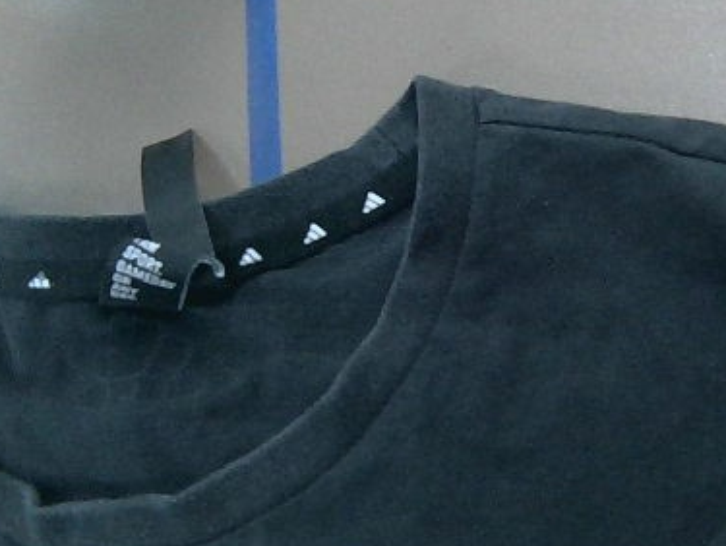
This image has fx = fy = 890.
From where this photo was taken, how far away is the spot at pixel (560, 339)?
Somewhere near 0.222 metres.
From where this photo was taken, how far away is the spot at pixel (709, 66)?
Somewhere near 0.234 metres.
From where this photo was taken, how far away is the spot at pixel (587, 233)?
Somewhere near 0.225 metres.
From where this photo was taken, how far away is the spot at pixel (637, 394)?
Somewhere near 0.212 metres.
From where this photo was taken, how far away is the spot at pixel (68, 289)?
Somewhere near 0.258 metres.
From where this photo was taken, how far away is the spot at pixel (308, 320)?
Somewhere near 0.247 metres.
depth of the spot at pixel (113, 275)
The depth is 0.240 metres.
